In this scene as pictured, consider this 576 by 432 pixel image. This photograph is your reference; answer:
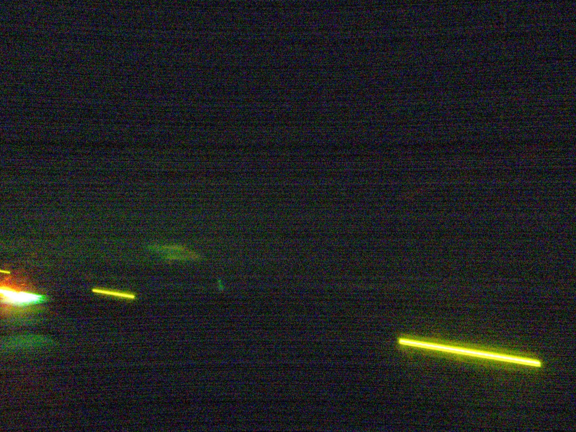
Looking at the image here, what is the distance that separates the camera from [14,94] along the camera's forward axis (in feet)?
13.9

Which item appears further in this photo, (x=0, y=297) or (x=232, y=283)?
(x=0, y=297)

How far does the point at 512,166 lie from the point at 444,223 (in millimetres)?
396

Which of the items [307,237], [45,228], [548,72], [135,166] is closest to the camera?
[548,72]

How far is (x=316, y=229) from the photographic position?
2239 mm

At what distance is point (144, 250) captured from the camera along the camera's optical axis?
299 cm

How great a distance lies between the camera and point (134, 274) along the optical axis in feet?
9.79

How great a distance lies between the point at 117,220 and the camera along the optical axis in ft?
10.3

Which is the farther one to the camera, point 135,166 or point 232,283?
point 135,166

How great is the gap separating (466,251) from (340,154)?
0.85 m

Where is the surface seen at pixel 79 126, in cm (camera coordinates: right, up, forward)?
(-217, 89, 355)

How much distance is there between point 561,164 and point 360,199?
93 cm

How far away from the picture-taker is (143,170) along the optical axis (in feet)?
9.90

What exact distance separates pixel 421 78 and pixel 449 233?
798 mm

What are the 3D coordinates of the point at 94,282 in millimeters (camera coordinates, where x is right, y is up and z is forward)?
(-1838, -604, 3239)

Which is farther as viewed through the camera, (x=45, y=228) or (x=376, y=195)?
(x=45, y=228)

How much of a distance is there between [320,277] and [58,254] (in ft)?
9.96

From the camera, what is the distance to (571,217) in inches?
66.3

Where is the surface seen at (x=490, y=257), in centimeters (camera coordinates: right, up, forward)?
(100, -20, 182)

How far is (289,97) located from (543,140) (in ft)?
4.66

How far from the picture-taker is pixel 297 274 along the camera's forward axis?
230 centimetres

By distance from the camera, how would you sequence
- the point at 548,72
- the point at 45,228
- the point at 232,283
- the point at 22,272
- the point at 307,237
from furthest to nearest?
the point at 22,272 > the point at 45,228 > the point at 232,283 > the point at 307,237 > the point at 548,72

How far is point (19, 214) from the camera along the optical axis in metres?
4.09
